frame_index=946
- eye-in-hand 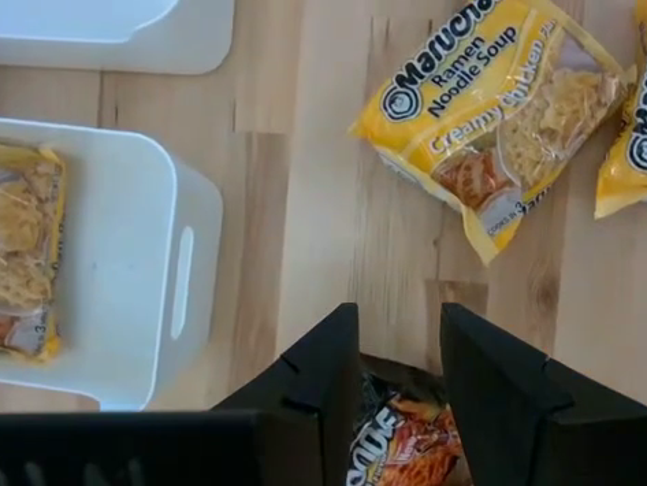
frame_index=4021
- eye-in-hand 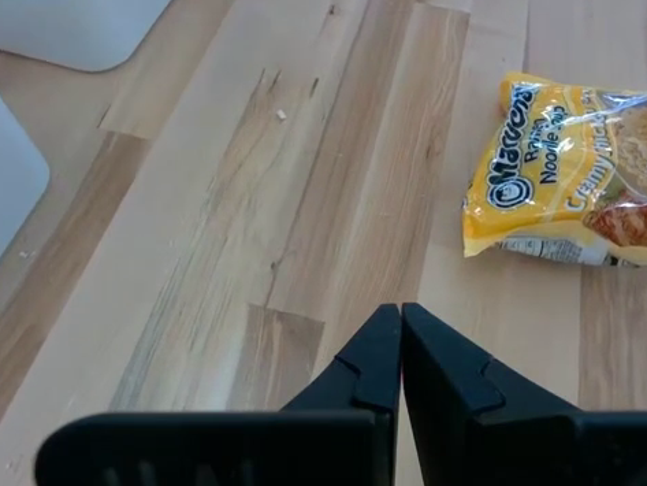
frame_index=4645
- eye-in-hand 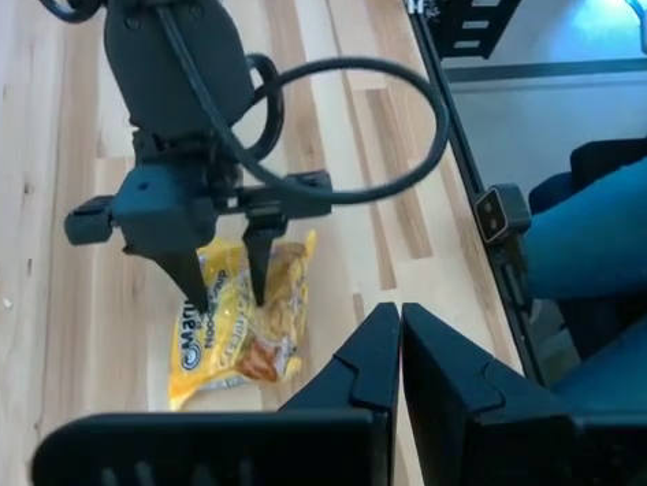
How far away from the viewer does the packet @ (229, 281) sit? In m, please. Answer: It's 0.391 meters away.
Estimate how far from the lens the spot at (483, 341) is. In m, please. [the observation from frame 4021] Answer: The camera is 0.221 meters from the spot at (483, 341).
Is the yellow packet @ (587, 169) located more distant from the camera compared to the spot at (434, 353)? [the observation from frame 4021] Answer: yes
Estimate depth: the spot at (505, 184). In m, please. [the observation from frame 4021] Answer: Around 0.228 meters.
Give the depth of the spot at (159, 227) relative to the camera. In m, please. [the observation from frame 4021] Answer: That's 0.252 meters.
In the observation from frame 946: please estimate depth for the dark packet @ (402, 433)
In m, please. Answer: The camera is 0.230 meters from the dark packet @ (402, 433).
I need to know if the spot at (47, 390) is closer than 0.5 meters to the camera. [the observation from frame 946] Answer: yes
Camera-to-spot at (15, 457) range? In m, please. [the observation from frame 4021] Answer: Roughly 0.203 meters.
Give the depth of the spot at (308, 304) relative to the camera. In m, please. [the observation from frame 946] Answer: 0.285 meters.
